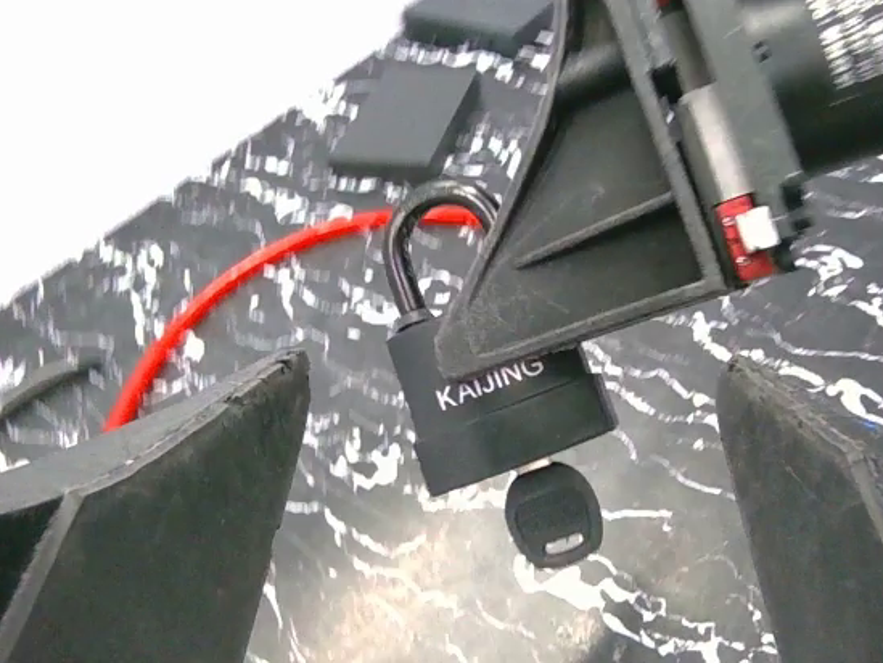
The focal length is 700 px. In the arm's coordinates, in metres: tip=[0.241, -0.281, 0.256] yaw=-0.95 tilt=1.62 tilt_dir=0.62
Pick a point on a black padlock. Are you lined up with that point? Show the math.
Black padlock: at (497, 420)
Spot straight below the gripper: (530, 490)
Error right in the image ~ -0.008 m
Error up in the image ~ 0.013 m
Image right, in the arm's axes = (cos(yaw), sin(yaw)) = (cos(-0.95), sin(-0.95)) = (0.582, -0.813)
Image up, in the arm's axes = (-sin(yaw), cos(yaw)) = (0.813, 0.582)
Move = error right * image right + error up * image up = -0.008 * (0.582, -0.813) + 0.013 * (0.813, 0.582) = (0.006, 0.014) m
New position = tip + move = (0.241, -0.281) + (0.006, 0.014) = (0.247, -0.267) m
Distance to move = sqrt(0.006**2 + 0.014**2) = 0.015 m
Lined up (within 0.02 m)? 0.015 < 0.02, so yes
